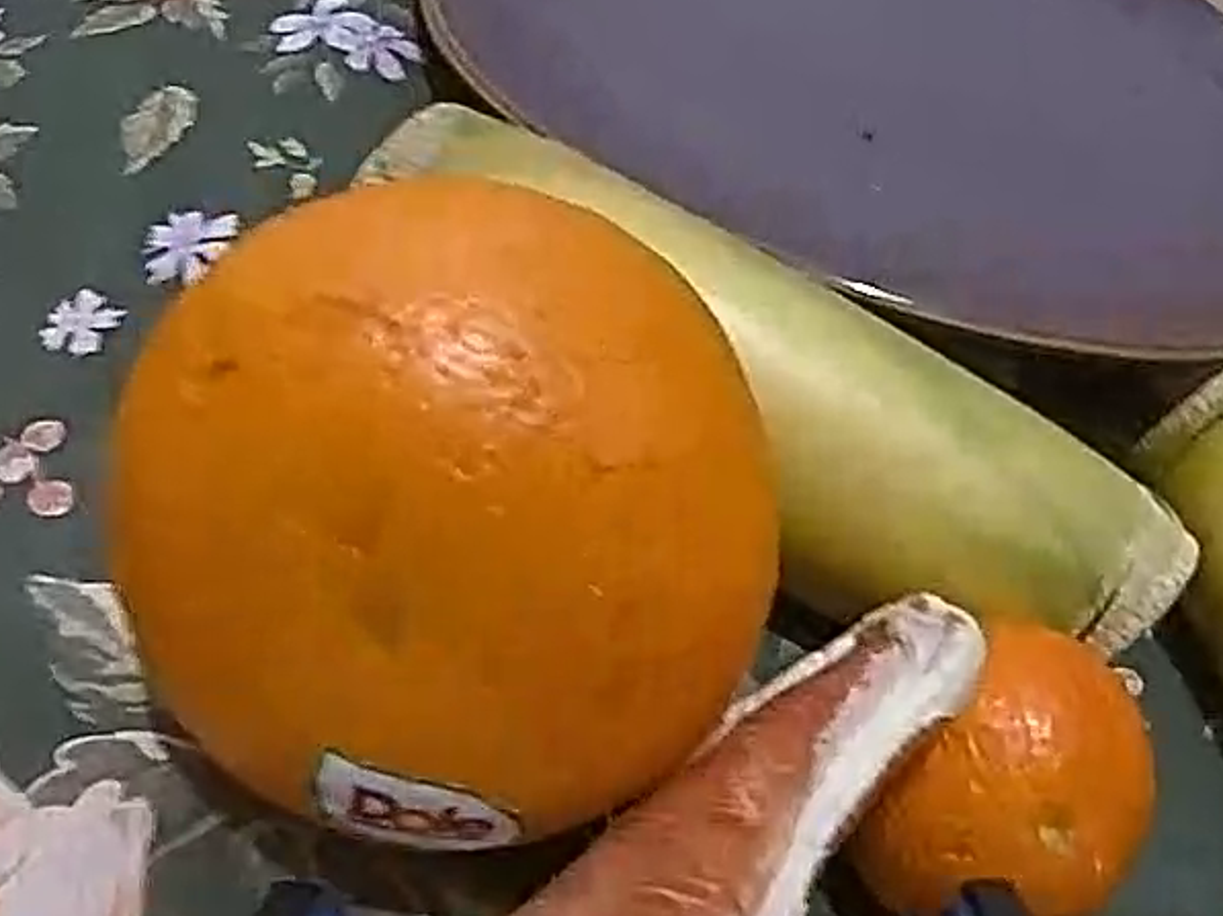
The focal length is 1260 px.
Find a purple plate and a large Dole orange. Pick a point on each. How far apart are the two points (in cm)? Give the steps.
Purple plate: at (924, 87), depth ≈ 23.9 cm
Large Dole orange: at (445, 513), depth ≈ 10.2 cm
Gap in the image plane ≈ 12.1 cm
Depth gap = 23.9 − 10.2 = 13.7 cm
Distance = √(gap in the image plane² + depth gap²) = √(12.1² + 13.7²) = 18.3 cm
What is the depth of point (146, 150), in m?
0.177
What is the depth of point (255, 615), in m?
0.104
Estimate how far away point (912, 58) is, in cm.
24.4
